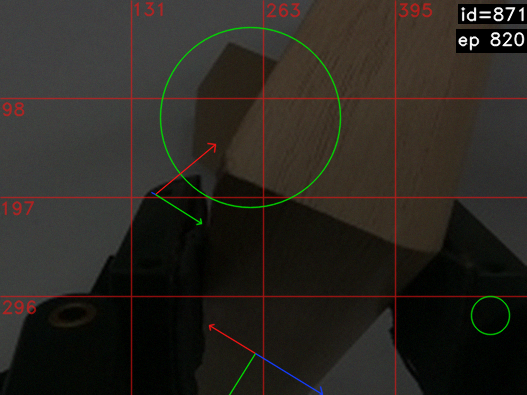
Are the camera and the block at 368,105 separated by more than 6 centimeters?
yes

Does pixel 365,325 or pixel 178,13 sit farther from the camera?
Pixel 178,13 is deeper.

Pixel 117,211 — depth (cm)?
It's roughly 20.7 centimeters from the lens.

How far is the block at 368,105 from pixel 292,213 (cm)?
Around 2.1 centimeters, point to point.

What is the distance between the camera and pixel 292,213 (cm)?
It's 7.6 centimeters away.

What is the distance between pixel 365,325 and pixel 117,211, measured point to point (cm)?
Around 13.7 centimeters, point to point.

